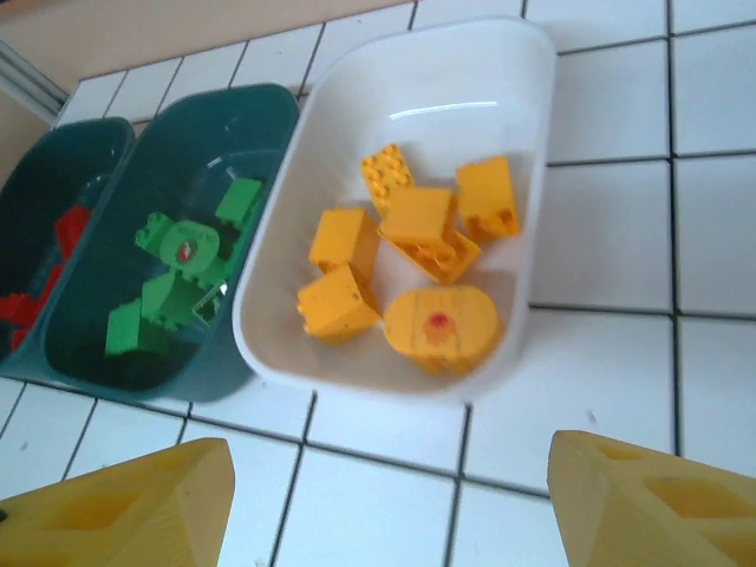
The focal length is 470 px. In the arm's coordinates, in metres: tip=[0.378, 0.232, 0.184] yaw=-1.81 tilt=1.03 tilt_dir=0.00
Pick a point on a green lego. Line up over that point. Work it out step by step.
Green lego: pixel (132, 333)
Going straight down, the gripper lands at: (514, 515)
Gap right in the picture ≈ -0.247 m
Gap up in the picture ≈ 0.126 m
Picture right, in the arm's axes = (cos(yaw), sin(yaw)) = (cos(-1.81), sin(-1.81)) = (-0.237, -0.972)
Picture up, in the arm's axes = (-sin(yaw), cos(yaw)) = (0.972, -0.237)
Move = gap right · picture right + gap up · picture up = -0.247 · (-0.237, -0.972) + 0.126 · (0.972, -0.237) = (0.181, 0.210) m
New position = tip + move = (0.378, 0.232) + (0.181, 0.210) = (0.559, 0.442) m
Distance to move = √(0.181² + 0.210²) = 0.277 m
Lined up before the move (within 0.02 m)? 0.277 ≥ 0.02, so no
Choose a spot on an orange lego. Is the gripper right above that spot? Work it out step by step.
Orange lego: pixel (487, 195)
Going straight down, the gripper lands at: (514, 515)
Gap right in the picture ≈ 0.016 m, ignoring height (the point only appears left of the landing spot because of the viewpoint)
Gap up in the picture ≈ 0.166 m
Picture right, in the arm's axes = (cos(yaw), sin(yaw)) = (cos(-1.81), sin(-1.81)) = (-0.237, -0.972)
Picture up, in the arm's axes = (-sin(yaw), cos(yaw)) = (0.972, -0.237)
Move = gap right · picture right + gap up · picture up = 0.016 · (-0.237, -0.972) + 0.166 · (0.972, -0.237) = (0.158, -0.055) m
New position = tip + move = (0.378, 0.232) + (0.158, -0.055) = (0.536, 0.177) m
Distance to move = √(0.158² + (-0.055)²) = 0.167 m
Lined up (within 0.02 m)? 0.167 ≥ 0.02, so no
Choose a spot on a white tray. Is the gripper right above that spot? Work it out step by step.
White tray: pixel (457, 93)
Going straight down, the gripper lands at: (514, 515)
Gap right in the picture ≈ 0.007 m, ignoring height (the point only appears left of the landing spot because of the viewpoint)
Gap up in the picture ≈ 0.271 m
Picture right, in the arm's axes = (cos(yaw), sin(yaw)) = (cos(-1.81), sin(-1.81)) = (-0.237, -0.972)
Picture up, in the arm's axes = (-sin(yaw), cos(yaw)) = (0.972, -0.237)
Move = gap right · picture right + gap up · picture up = 0.007 · (-0.237, -0.972) + 0.271 · (0.972, -0.237) = (0.262, -0.071) m
New position = tip + move = (0.378, 0.232) + (0.262, -0.071) = (0.640, 0.161) m
Distance to move = √(0.262² + (-0.071)²) = 0.271 m
Lined up (within 0.02 m)? 0.271 ≥ 0.02, so no
